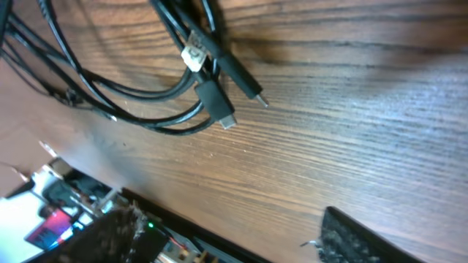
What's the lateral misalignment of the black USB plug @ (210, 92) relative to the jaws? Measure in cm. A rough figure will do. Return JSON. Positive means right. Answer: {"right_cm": -1}
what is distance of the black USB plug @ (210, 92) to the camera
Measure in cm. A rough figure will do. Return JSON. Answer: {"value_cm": 12}
